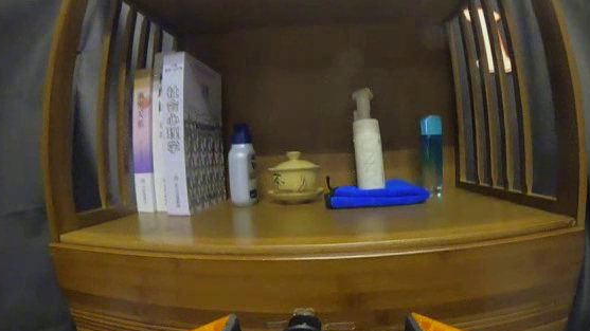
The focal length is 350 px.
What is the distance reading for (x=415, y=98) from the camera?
52.5cm

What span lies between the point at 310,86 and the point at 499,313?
0.448m

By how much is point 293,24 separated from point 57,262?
0.515 meters

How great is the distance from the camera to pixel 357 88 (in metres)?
0.532

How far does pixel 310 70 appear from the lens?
0.537 meters

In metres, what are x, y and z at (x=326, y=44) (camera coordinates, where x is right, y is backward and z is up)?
(0.049, -0.534, 0.226)

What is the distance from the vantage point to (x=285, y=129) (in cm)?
54.2

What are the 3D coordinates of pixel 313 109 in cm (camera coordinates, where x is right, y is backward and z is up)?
(2.7, -53.8, 10.1)

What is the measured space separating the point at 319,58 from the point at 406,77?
0.145m

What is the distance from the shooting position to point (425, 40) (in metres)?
0.519

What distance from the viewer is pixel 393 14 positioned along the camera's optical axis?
51.3 cm

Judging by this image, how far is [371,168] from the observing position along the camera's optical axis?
17.27 inches

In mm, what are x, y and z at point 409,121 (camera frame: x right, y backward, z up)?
(180, -526, 82)

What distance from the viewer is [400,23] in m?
0.522

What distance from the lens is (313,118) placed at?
53.9 centimetres
